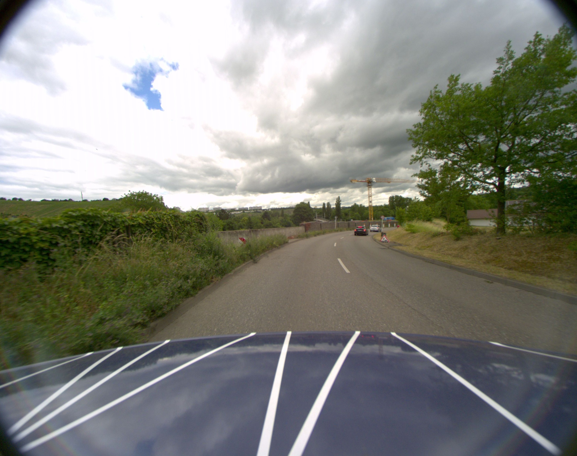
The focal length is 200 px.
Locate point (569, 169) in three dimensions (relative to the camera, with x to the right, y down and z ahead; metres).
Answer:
(8.97, -1.94, 6.48)

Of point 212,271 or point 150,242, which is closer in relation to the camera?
point 150,242

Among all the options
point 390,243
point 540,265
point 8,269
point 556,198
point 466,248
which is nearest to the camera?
point 8,269

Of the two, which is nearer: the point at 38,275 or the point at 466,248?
the point at 38,275

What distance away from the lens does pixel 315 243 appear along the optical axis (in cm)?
2014

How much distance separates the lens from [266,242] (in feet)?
36.8

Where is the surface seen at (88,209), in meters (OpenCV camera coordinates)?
(-69.46, -7.14, 69.95)

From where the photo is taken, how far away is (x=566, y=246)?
6.23 metres

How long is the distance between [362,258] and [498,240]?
5.75 metres

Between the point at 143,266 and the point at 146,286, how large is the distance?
0.45m

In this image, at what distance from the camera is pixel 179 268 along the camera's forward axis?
4.24 metres

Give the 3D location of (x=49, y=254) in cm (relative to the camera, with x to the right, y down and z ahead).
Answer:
(-353, 35, 298)

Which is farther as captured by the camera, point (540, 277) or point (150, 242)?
point (540, 277)

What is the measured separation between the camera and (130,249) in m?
4.37

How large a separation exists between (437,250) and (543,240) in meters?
4.16

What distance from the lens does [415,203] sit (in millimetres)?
29135

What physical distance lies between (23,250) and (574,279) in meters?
11.1

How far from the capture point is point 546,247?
264 inches

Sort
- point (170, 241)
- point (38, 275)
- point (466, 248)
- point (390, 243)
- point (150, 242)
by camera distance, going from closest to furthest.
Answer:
point (38, 275) < point (150, 242) < point (170, 241) < point (466, 248) < point (390, 243)

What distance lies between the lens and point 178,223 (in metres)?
5.93

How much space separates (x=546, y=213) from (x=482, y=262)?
244 cm

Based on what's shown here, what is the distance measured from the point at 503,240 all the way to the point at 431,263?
3241 mm

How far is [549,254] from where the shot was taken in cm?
631
